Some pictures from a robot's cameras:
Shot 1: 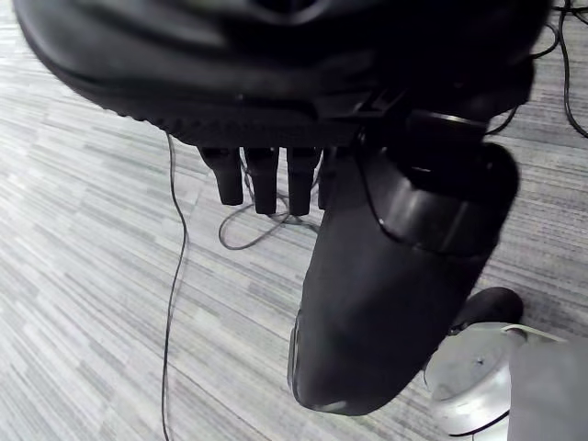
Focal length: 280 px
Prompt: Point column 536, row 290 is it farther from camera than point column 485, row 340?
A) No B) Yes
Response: B

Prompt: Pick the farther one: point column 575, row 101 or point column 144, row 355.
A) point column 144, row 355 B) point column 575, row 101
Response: A

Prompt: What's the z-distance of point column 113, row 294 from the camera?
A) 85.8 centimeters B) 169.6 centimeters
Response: A

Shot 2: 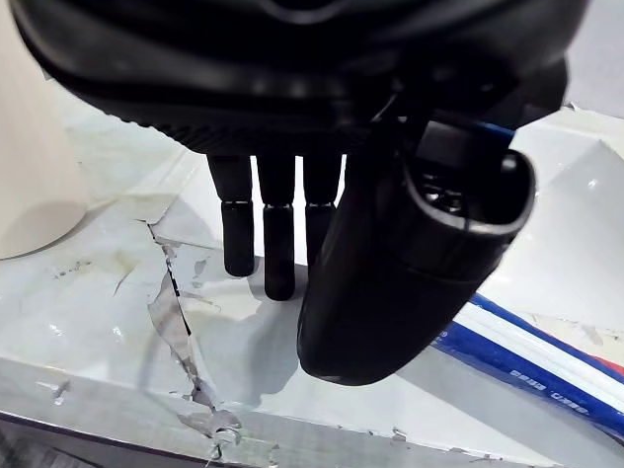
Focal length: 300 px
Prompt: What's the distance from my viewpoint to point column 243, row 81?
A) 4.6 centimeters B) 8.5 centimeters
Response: A

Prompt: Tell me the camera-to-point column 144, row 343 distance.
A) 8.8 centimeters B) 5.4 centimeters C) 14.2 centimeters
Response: C

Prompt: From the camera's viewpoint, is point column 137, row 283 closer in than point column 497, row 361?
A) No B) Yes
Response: A

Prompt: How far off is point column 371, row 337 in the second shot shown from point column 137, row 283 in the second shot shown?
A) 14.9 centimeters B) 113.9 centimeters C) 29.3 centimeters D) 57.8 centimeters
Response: A

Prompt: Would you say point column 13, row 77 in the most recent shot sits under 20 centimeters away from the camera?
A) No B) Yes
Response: B

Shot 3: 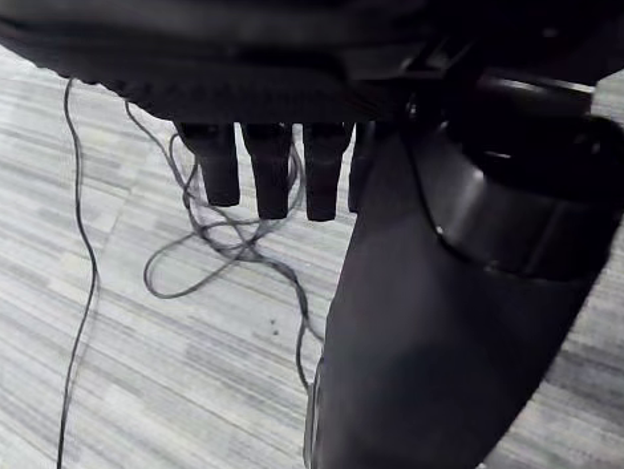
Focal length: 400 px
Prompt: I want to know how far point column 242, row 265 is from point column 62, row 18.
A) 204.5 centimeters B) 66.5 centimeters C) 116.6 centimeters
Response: B

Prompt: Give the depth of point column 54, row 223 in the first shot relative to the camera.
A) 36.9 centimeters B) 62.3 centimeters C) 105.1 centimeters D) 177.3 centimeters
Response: C

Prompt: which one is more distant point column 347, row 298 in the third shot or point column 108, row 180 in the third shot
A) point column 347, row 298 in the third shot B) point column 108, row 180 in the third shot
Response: B

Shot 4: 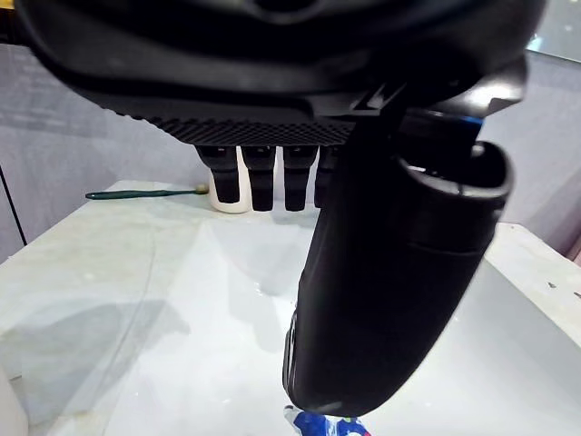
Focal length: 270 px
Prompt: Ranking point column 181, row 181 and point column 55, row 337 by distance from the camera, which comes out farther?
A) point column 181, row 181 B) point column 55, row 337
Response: A

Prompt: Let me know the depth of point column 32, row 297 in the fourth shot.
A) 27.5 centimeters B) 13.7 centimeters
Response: A

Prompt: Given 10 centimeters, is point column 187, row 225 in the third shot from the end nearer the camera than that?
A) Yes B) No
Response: B

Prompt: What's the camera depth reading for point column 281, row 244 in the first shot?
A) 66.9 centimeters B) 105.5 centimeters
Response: A

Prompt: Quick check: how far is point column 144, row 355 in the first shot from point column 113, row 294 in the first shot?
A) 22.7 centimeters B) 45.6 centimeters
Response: A

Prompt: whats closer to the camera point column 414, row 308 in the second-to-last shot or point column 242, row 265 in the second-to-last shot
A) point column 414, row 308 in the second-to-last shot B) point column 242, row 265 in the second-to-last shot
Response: A

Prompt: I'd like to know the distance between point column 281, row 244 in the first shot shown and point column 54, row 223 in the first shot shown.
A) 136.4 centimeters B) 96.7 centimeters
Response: B

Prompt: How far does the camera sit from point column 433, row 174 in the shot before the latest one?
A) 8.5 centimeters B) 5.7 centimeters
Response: B

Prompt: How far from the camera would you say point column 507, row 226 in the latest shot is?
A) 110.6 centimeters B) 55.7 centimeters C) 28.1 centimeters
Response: B

